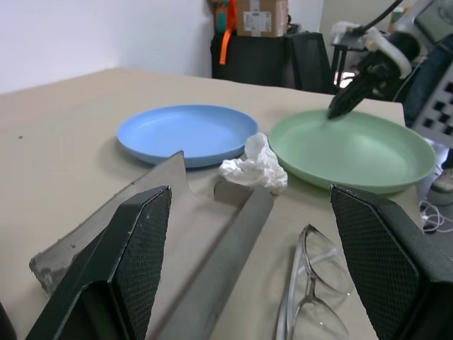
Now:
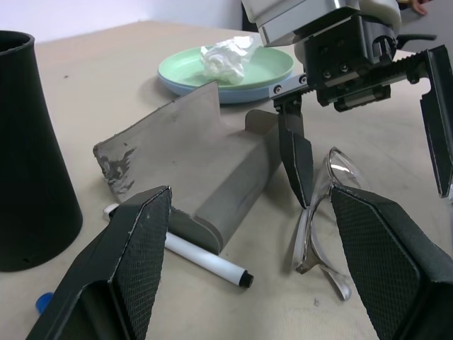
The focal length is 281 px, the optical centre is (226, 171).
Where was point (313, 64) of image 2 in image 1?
moved
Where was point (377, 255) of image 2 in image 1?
on the gripper
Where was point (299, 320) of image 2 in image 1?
out of view
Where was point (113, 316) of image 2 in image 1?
on the gripper
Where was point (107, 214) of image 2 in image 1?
hidden
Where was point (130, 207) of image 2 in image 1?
on the gripper
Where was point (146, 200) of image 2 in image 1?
on the gripper
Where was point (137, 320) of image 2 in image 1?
on the gripper
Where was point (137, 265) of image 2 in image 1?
on the gripper
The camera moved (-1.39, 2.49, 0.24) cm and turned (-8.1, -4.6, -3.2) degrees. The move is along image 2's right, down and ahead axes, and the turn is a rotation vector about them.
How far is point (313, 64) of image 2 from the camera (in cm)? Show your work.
Match in image 1: it moved, so can't triangulate
Depth by eye ~ 16.5 cm
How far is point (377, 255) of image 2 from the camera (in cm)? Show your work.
Match in image 1: it moves with the camera, so can't triangulate
Depth by eye ~ 7.2 cm
